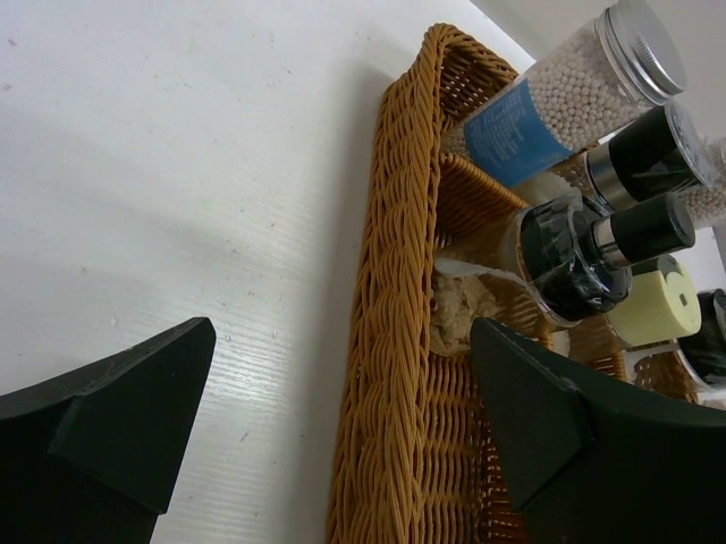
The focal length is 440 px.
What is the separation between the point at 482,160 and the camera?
286mm

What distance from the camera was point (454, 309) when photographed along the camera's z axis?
25.0 centimetres

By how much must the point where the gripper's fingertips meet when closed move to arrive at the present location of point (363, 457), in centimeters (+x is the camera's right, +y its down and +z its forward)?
(0.9, 6.5, 5.2)

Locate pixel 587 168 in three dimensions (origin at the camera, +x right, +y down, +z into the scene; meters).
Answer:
(0.161, -0.076, 0.305)

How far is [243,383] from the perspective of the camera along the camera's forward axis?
0.681ft

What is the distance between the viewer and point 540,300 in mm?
202

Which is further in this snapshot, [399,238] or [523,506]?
[399,238]

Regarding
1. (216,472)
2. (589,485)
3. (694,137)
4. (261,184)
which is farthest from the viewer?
(694,137)

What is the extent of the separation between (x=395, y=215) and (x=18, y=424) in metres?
0.206

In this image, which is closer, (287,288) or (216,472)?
(216,472)

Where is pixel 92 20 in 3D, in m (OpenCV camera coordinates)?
(-0.133, -0.131, 0.222)

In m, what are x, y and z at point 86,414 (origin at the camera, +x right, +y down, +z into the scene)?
(-0.049, 0.025, 0.080)

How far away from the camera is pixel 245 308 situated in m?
0.220

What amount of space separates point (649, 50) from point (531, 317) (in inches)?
5.72

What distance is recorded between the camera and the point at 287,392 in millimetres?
219

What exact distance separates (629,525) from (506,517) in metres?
0.208

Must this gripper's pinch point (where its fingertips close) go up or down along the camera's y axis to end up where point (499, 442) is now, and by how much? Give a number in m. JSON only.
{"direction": "down", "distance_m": 0.029}

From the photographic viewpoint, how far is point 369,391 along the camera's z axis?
0.217 meters

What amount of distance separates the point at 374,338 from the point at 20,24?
0.732 ft

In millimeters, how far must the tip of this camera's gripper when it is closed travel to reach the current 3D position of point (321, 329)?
94

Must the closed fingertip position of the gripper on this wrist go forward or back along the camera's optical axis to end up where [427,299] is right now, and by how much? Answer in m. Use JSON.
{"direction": "forward", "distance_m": 0.060}

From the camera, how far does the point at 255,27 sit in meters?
0.284

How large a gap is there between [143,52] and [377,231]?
15.9cm

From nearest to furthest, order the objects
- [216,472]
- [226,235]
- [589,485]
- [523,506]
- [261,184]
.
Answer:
[589,485]
[523,506]
[216,472]
[226,235]
[261,184]

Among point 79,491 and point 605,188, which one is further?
point 605,188

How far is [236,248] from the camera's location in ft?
0.747

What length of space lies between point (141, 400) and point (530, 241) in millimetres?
169
